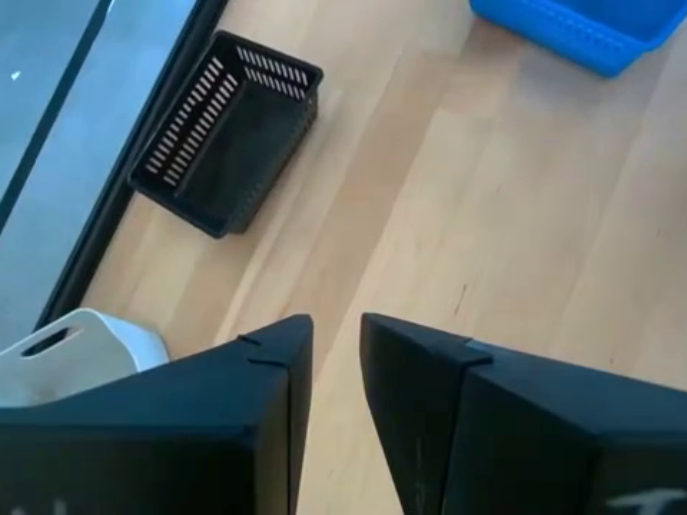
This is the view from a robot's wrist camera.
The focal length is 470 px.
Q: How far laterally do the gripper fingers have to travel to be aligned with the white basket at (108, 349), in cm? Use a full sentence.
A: The off-center distance of the white basket at (108, 349) from the gripper centerline is 16.5 centimeters to the left.
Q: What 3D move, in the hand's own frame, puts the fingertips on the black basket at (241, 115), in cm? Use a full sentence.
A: It's 5.9 centimeters to the left, 3.7 centimeters up and 36.1 centimeters forward in the gripper's frame.
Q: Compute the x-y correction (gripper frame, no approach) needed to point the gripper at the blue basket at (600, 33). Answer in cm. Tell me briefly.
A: You'd move 19.8 centimeters to the right and 9.6 centimeters up.
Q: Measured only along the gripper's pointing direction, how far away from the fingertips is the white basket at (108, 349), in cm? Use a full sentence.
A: For the fingertips to be even with the white basket at (108, 349), the arm must advance 24.3 centimeters.
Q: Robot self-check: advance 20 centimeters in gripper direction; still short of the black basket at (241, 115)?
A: Yes
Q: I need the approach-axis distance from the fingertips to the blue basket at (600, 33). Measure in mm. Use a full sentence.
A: To be level with the blue basket at (600, 33), the gripper must still advance 250 millimeters.
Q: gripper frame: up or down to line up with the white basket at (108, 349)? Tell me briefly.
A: You'd move down.
